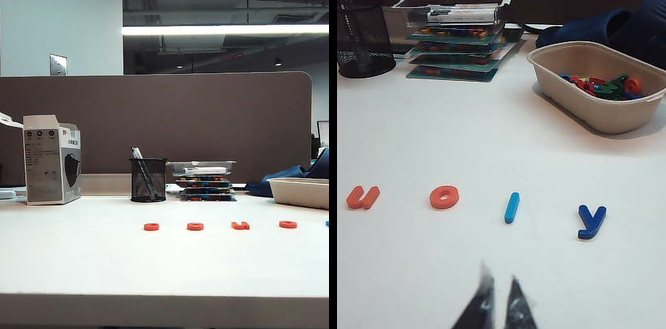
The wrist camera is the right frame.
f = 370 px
The hooked letter at pixel (363, 197) lies ahead of the gripper tips, along the gripper axis, by 18.7 cm.
Compared with the fingertips, the hooked letter at pixel (363, 197) sits off to the side by 14.6 cm to the left.
Measured at the fingertips, my distance to the light-blue bar at pixel (511, 207) is 21.0 cm.
